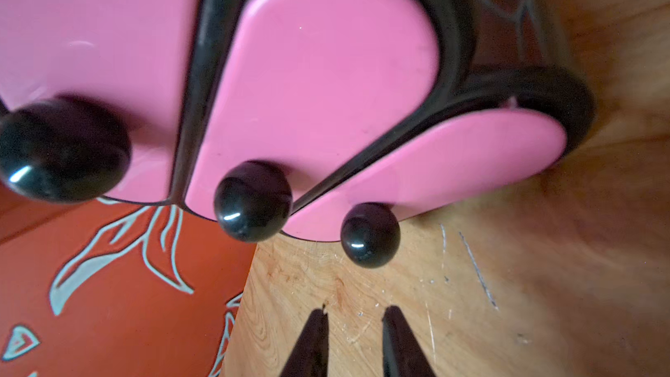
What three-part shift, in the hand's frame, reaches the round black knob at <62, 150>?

8.0 cm left, 5.8 cm up and 0.6 cm forward in the hand's frame.

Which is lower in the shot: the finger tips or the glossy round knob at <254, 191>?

In the shot, the finger tips appear lower than the glossy round knob at <254, 191>.

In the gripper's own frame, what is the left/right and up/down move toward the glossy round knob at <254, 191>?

The offset is 3.6 cm left and 3.7 cm up.

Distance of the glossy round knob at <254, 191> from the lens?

The depth is 9.8 cm.

